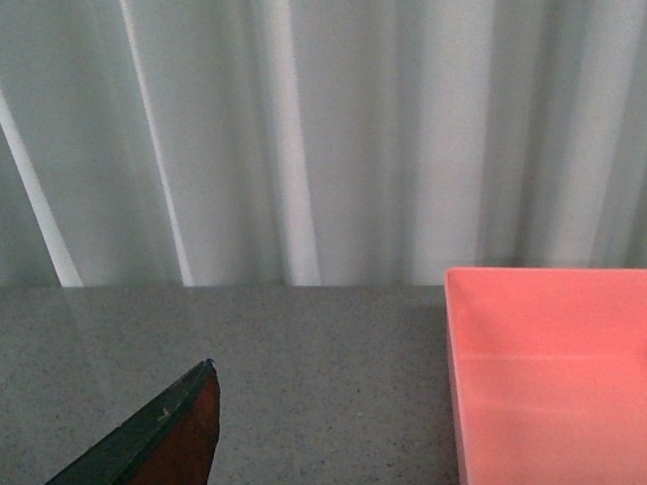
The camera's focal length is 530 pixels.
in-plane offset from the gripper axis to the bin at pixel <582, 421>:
right: 16.9 centimetres, down: 29.7 centimetres
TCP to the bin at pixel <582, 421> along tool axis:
25.8 centimetres
